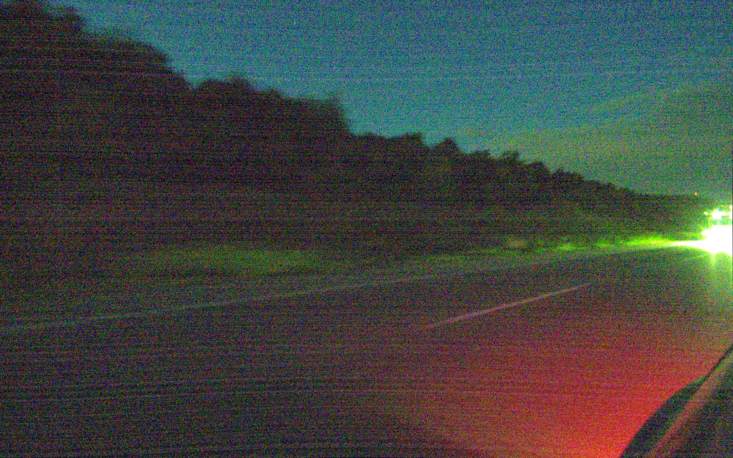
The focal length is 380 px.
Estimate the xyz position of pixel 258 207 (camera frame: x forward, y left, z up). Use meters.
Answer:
(16.82, 4.59, 0.72)

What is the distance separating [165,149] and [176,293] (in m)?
13.2

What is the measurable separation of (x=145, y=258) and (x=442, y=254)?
12.9 meters

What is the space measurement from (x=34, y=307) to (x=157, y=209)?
25.1ft

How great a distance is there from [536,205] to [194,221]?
3594 centimetres

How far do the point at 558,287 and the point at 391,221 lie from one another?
40.4 ft

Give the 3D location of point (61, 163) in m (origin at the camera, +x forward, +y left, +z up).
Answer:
(19.77, 15.67, 3.07)

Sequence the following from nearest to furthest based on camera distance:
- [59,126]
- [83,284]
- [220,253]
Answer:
[83,284] → [220,253] → [59,126]

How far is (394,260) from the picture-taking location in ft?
53.5

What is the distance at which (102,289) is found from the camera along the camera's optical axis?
8.85m

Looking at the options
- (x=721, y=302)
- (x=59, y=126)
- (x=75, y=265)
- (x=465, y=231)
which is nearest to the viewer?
(x=721, y=302)

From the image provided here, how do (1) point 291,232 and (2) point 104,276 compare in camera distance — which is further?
(1) point 291,232

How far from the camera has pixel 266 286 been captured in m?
9.57

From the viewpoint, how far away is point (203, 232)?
46.5 feet

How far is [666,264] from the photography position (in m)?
15.2

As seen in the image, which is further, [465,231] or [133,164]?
[465,231]

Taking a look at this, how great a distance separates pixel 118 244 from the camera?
39.6 feet

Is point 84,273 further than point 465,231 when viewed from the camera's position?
No

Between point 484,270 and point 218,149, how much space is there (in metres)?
16.7

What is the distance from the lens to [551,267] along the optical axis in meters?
14.0

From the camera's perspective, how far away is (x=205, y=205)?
15.3 metres

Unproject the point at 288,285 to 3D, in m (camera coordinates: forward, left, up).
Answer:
(9.72, 1.87, -1.49)

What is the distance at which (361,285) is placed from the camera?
9.76 meters
